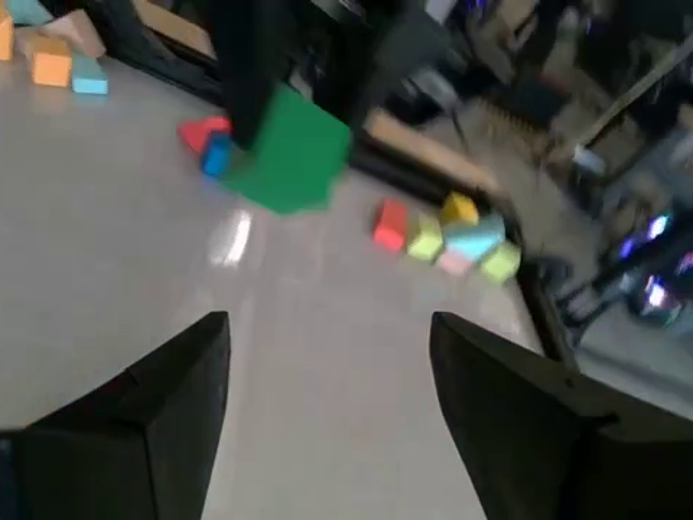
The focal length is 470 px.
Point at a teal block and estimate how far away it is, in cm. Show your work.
Position in the image: (471, 240)
Opposite edges: (446, 247), (505, 232)
Span in pixels = √((505 - 446)² + (247 - 232)²) = 61 px
Actual span ≈ 6.1 cm
Depth = focal length · actual span / span in pixels = 470 · 6.1 / 61 = 47.0 cm
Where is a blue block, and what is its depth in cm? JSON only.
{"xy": [88, 78], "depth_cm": 42.9}
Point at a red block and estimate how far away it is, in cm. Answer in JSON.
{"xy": [393, 214], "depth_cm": 50.3}
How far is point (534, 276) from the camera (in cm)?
54.4
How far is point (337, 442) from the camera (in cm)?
31.2
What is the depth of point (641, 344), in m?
2.41
